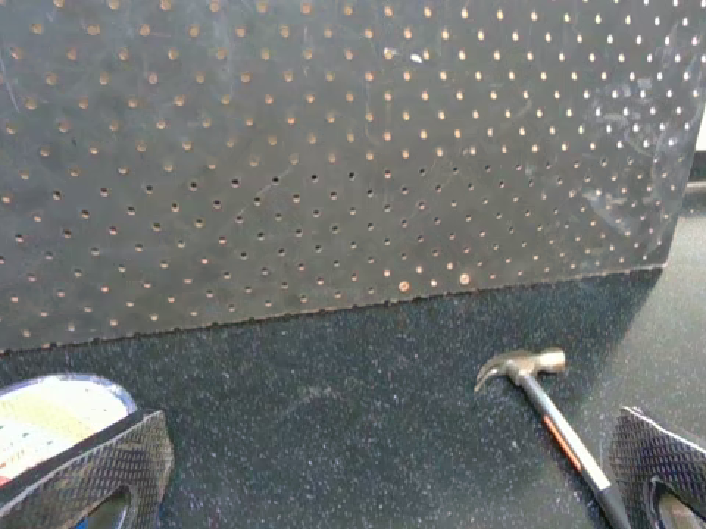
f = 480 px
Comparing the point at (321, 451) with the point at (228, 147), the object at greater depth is the point at (228, 147).
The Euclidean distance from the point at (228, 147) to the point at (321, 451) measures 188 mm.
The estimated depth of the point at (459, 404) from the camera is 284 mm.
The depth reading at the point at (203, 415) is 281 mm.
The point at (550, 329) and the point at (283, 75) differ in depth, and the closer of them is the point at (283, 75).
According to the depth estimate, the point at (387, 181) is 334 mm from the camera.
